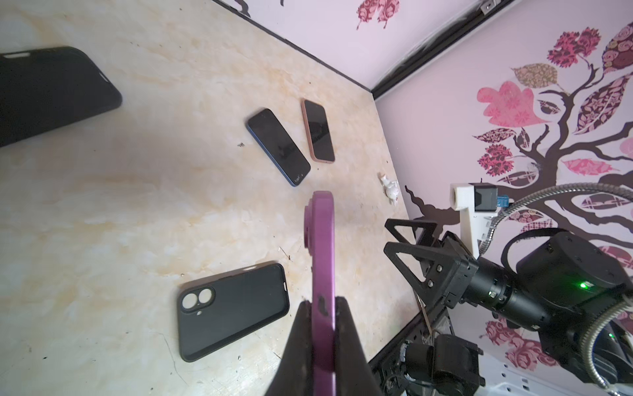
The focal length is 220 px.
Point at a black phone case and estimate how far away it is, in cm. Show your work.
Pixel: (249, 301)
Edge pixels: (178, 325), (287, 295)
Apparent size = √((287 - 178)² + (325 - 295)²) = 113 px
Actual size ≈ 14.8 cm
Distance from the camera = focal length × actual size / apparent size = 220 × 14.8 / 113 = 28.8 cm
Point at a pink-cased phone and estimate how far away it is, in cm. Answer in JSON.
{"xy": [319, 209], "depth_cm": 7.7}
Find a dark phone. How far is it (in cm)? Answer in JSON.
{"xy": [67, 80], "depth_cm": 24.7}
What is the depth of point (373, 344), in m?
0.455
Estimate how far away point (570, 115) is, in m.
0.537
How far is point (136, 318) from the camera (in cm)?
23.2
